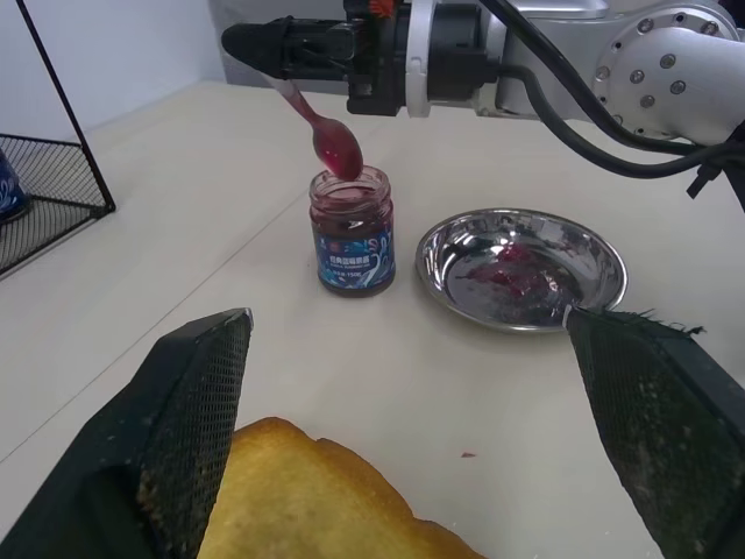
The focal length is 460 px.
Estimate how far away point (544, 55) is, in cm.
18.7
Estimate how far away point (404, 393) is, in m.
0.264
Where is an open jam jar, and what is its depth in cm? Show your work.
Pixel: (352, 233)
Edge pixels: (348, 180), (360, 296)
Apparent span = sqrt((360 - 348)**2 + (296 - 180)**2) = 117 px
Actual span ~ 8.0 cm
Distance = focal length * actual span / apparent span = 460 * 8.0 / 117 = 31.5 cm
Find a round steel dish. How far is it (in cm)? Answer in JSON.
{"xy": [582, 249], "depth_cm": 32.6}
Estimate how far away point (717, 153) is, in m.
0.198
